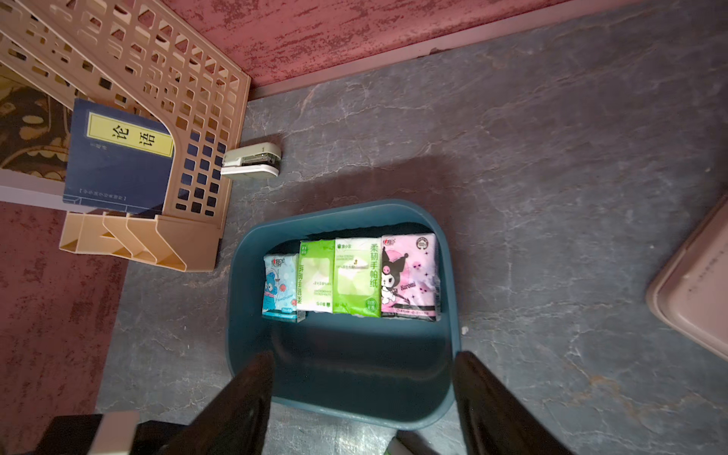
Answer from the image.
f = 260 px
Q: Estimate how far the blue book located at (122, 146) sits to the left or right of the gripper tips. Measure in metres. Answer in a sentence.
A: To be in line with the blue book located at (122, 146), the fingertips should slide 0.333 metres left.
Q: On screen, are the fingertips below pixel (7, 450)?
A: No.
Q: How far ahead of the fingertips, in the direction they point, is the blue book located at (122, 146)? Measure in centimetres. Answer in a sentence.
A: Projected onto the approach axis, the distance from the fingertips to the blue book located at (122, 146) comes to 29.6 centimetres.
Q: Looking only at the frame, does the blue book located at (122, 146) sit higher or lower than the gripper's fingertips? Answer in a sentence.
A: In the frame, the blue book located at (122, 146) appears higher than the gripper's fingertips.
